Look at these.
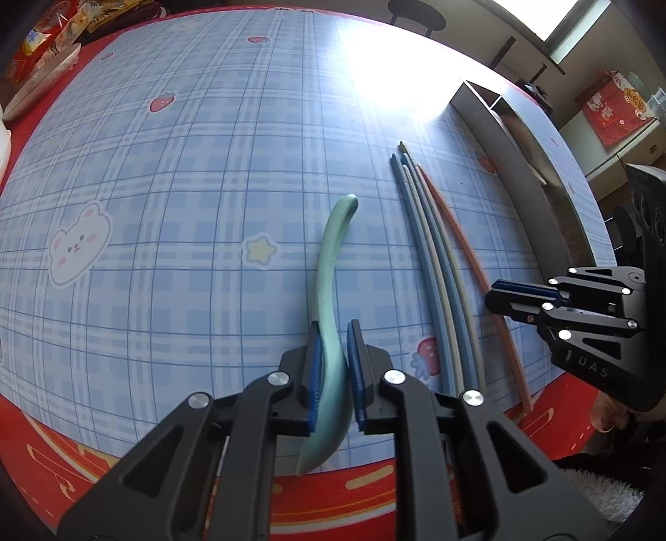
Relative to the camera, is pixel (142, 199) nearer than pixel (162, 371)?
nope
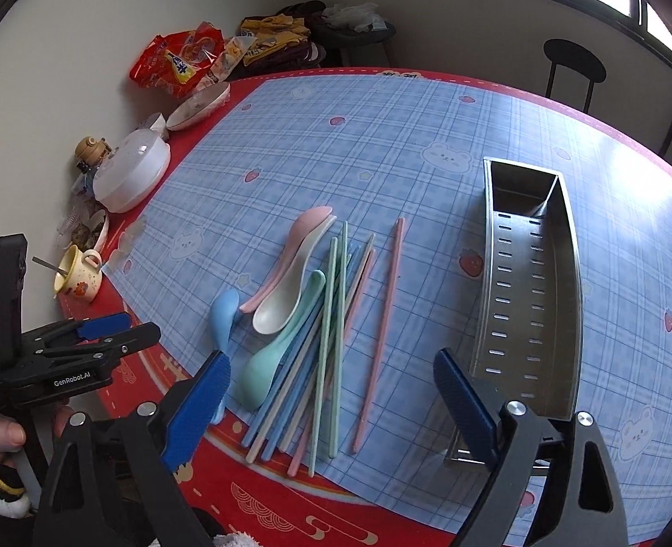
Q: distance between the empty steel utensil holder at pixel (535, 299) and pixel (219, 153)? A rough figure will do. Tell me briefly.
It comes to 529 mm.
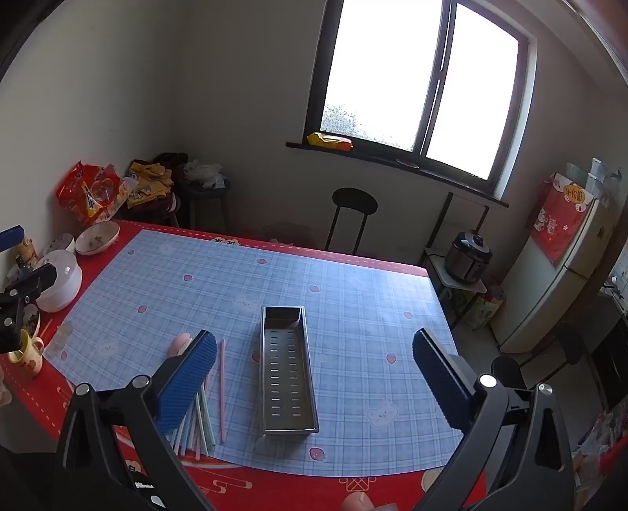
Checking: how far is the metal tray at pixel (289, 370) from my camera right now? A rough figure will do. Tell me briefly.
Depth: 454 mm.
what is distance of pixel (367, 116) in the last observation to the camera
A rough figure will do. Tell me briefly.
Roughly 1234 mm.
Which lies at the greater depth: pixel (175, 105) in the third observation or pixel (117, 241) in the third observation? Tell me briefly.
It's pixel (175, 105) in the third observation.
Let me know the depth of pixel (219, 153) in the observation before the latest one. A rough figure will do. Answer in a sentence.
The camera is 451 mm from pixel (219, 153) in the observation before the latest one.
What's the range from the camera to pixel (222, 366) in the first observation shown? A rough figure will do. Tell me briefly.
About 113 mm.
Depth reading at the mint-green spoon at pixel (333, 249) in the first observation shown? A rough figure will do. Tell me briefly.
I'd say 132 mm.
